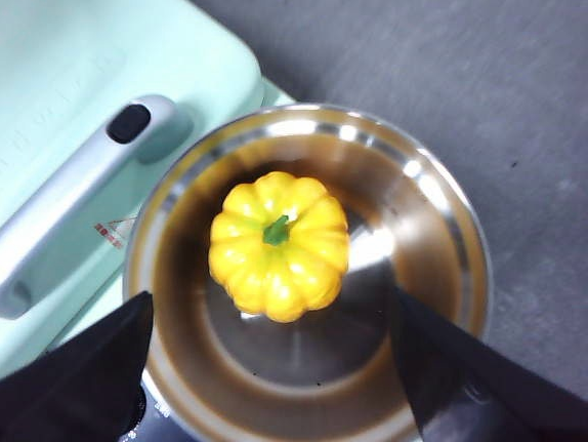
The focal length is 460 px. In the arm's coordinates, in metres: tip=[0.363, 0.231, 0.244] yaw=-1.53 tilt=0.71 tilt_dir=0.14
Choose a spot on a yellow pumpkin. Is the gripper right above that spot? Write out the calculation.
Yellow pumpkin: pixel (278, 245)
Going straight down, the gripper lands at: (288, 331)
Gap right in the picture ≈ -0.004 m
Gap up in the picture ≈ 0.040 m
Picture right, in the arm's axes = (cos(yaw), sin(yaw)) = (cos(-1.53), sin(-1.53)) = (0.041, -0.999)
Picture up, in the arm's axes = (-sin(yaw), cos(yaw)) = (0.999, 0.041)
Move = gap right × picture right + gap up × picture up = -0.004 × (0.041, -0.999) + 0.040 × (0.999, 0.041) = (0.040, 0.006) m
New position = tip + move = (0.363, 0.231) + (0.040, 0.006) = (0.403, 0.237) m
Distance to move = √(0.040² + 0.006²) = 0.040 m
Lined up (within 0.02 m)? 0.040 ≥ 0.02, so no
